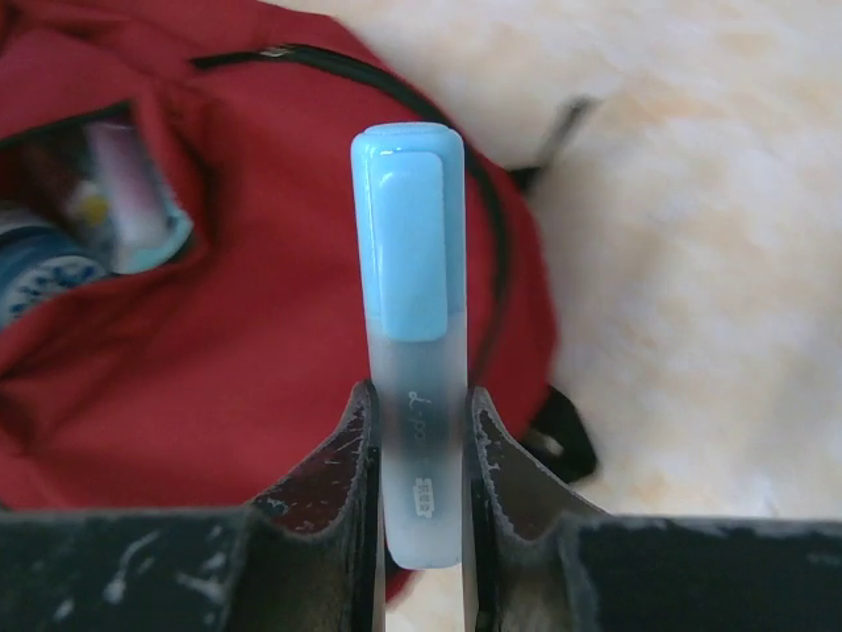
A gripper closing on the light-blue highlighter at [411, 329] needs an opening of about 2 cm.
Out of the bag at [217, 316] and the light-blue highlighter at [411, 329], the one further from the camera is the bag.
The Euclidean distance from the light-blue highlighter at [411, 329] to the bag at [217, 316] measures 20 cm.
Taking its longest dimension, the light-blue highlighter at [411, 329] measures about 11 cm.
